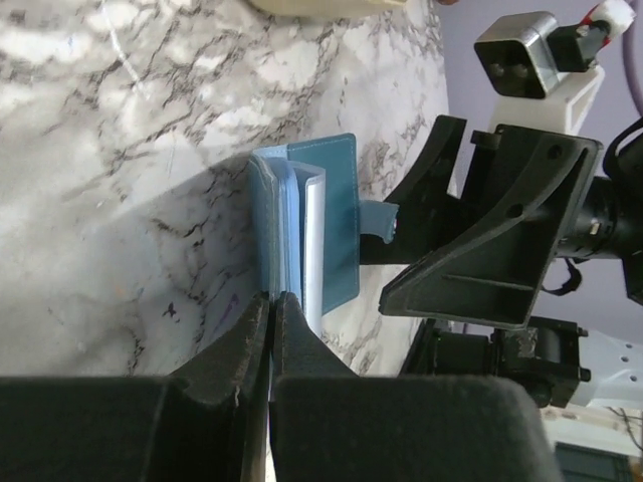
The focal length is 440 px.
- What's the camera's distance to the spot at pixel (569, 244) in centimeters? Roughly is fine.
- 27cm.
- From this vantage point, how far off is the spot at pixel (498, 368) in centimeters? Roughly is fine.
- 46cm.
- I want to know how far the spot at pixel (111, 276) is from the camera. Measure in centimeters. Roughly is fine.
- 14cm.
